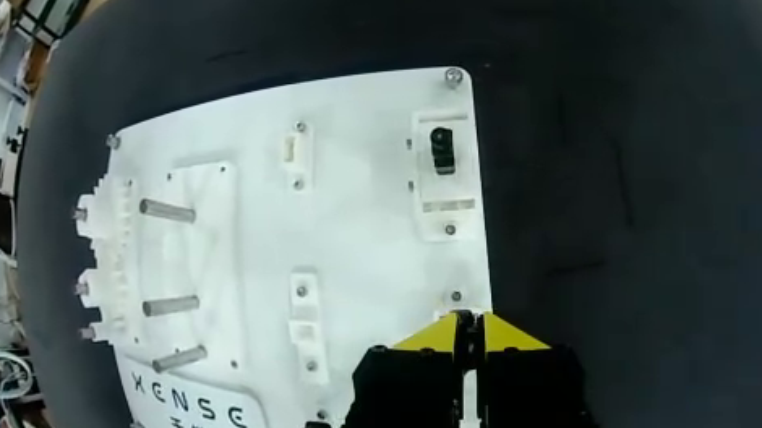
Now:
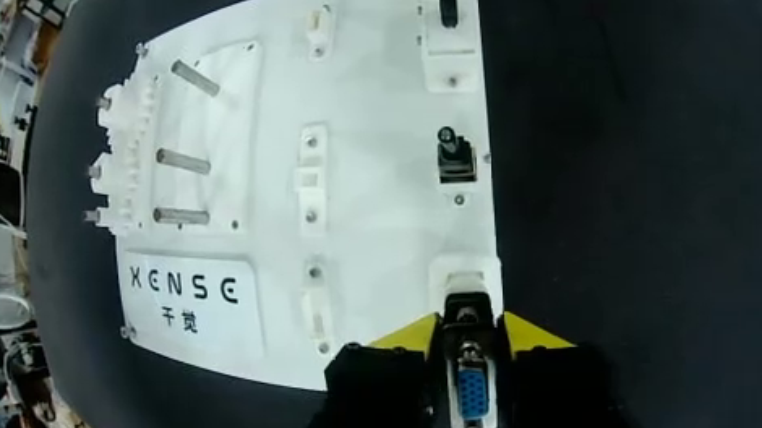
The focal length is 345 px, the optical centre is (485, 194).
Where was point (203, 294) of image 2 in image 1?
[211, 415]
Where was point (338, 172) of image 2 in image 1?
[334, 320]
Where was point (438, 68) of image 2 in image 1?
[434, 220]
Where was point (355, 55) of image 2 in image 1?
[340, 191]
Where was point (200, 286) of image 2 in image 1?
[206, 408]
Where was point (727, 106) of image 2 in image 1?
[737, 210]
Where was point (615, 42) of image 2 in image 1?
[626, 158]
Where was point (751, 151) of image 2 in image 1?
[758, 253]
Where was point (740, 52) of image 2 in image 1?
[752, 142]
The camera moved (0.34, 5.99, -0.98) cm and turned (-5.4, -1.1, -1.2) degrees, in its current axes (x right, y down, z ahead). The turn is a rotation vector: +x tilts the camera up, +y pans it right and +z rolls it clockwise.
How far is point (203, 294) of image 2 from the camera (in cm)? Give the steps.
Match in image 1: (211, 415)
Lens distortion: too large to triangulate
Depth ≈ 15.2 cm
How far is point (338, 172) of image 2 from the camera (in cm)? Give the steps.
Match in image 1: (334, 320)
Lens distortion: too large to triangulate
Depth ≈ 16.7 cm
